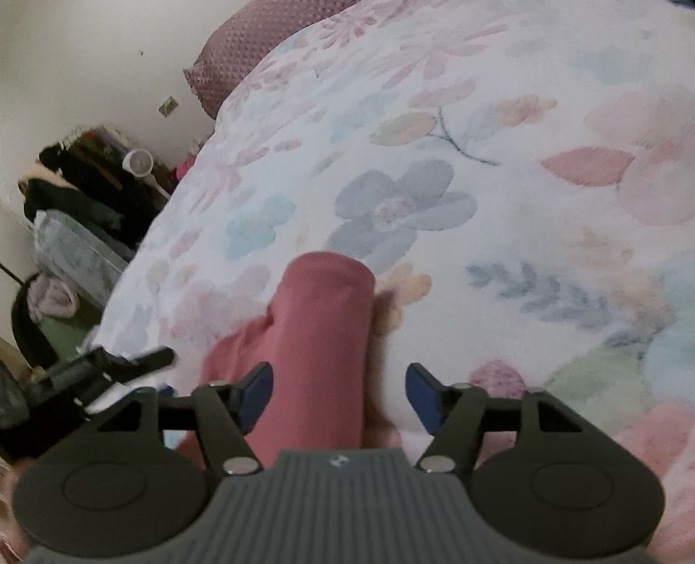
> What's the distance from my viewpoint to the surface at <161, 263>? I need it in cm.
71.7 centimeters
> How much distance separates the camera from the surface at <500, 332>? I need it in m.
0.189 meters
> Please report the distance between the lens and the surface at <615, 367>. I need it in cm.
13.5 centimeters
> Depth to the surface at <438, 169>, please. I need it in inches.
12.9 inches
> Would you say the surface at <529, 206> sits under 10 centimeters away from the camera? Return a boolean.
false
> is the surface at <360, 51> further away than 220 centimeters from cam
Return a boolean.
false
